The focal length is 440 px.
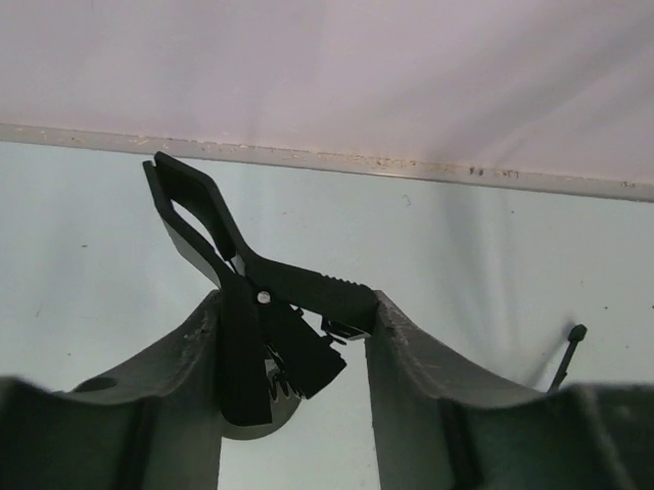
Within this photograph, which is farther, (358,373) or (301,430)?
(358,373)

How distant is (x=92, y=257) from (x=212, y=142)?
0.17 meters

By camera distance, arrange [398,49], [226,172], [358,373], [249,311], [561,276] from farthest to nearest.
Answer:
[561,276] > [226,172] > [358,373] > [398,49] > [249,311]

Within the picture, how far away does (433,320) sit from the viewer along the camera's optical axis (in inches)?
18.06

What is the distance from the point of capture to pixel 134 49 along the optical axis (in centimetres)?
35.2

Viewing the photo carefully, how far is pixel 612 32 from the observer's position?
0.35 metres

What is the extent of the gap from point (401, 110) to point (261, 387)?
14.69 inches

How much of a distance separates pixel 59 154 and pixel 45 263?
0.12 metres

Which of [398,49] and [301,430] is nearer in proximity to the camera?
[398,49]

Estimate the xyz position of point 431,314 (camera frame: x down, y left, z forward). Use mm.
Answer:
(72, -108, 460)

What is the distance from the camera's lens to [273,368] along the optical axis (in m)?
0.13

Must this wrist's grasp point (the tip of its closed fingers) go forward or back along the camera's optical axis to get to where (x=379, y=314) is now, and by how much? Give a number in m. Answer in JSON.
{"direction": "back", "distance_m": 0.030}

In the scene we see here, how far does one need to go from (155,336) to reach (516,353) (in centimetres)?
36.3

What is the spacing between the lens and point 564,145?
50.2cm

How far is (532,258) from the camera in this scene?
507mm

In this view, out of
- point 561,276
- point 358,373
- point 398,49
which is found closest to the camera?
point 398,49

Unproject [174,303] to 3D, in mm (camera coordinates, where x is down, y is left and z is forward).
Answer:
(56, 145, 412)

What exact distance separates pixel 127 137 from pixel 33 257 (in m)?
0.15

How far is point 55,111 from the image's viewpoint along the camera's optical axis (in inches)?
16.68

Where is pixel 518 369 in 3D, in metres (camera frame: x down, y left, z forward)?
(0.128, -0.197, 0.459)

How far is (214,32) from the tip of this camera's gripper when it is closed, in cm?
27.7

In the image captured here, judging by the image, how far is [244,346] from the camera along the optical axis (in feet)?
0.40

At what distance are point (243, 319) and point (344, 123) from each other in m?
0.36

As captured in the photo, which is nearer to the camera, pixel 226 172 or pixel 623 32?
pixel 623 32

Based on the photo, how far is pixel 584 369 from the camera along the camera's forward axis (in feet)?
1.55

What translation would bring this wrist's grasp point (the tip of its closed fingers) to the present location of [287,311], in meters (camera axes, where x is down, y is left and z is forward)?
(0.001, 0.004, -0.015)

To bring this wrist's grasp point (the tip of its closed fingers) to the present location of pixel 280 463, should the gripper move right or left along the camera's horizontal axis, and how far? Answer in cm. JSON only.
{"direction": "left", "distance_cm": 3.3}
